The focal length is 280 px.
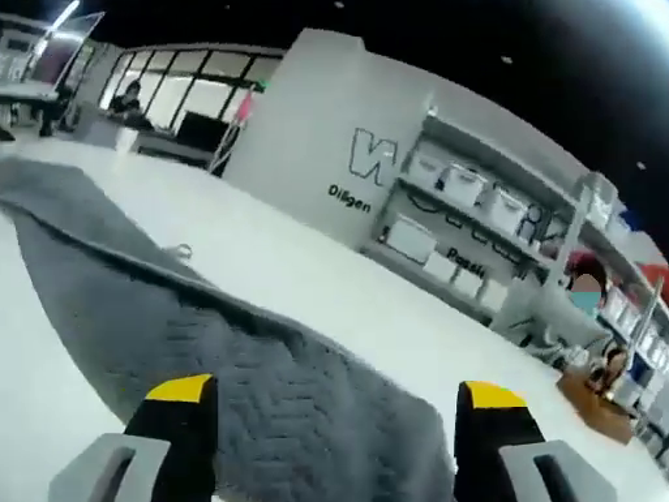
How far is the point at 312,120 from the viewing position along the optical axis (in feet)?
8.578

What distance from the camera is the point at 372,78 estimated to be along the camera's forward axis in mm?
2481

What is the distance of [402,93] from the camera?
96.08 inches

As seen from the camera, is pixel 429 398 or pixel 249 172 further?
pixel 249 172

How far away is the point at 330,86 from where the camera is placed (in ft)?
8.269

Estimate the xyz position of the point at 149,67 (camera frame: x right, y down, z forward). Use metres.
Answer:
(-3.797, -3.870, 3.806)

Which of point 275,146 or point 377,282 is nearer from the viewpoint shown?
point 377,282

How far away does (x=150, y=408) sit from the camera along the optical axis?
0.218 ft

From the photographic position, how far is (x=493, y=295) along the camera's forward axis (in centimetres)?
204.9

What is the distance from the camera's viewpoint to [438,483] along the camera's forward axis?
0.442ft

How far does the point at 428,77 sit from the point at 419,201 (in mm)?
1367

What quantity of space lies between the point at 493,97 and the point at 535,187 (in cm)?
107.6

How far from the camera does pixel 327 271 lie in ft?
1.841

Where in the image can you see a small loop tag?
(180, 251)

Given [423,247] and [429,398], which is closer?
[429,398]

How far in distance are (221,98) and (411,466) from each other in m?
4.530

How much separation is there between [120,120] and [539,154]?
434.3 centimetres

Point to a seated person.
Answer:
[574, 304]

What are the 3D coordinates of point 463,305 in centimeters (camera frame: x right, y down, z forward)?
(120.7, 50.4, 235.3)
